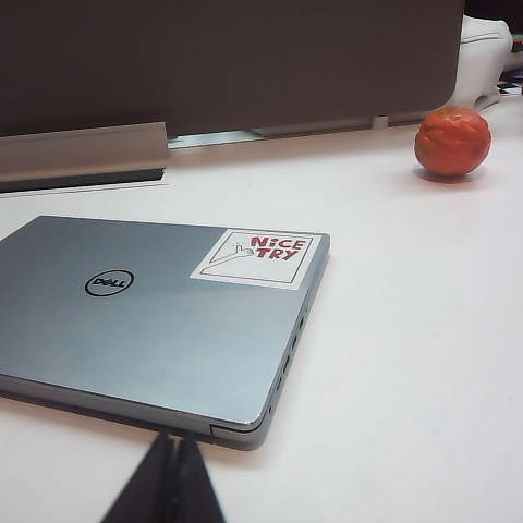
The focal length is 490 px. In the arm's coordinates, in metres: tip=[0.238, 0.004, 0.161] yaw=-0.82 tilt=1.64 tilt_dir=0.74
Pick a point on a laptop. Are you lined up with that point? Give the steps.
Laptop: at (154, 326)
Spot straight below the gripper: below the picture
Gap right in the picture ≈ -0.058 m
Gap up in the picture ≈ 0.219 m
Picture right, in the arm's axes = (cos(yaw), sin(yaw)) = (cos(-0.82), sin(-0.82)) = (0.682, -0.731)
Picture up, in the arm's axes = (-sin(yaw), cos(yaw)) = (0.731, 0.682)
Move = gap right × picture right + gap up × picture up = -0.058 × (0.682, -0.731) + 0.219 × (0.731, 0.682) = (0.121, 0.192) m
Goal = tip + move = (0.238, 0.004) + (0.121, 0.192) = (0.359, 0.196) m
Distance to move = √(0.121² + 0.192²) = 0.227 m
Lined up (within 0.02 m)? 0.227 ≥ 0.02, so no
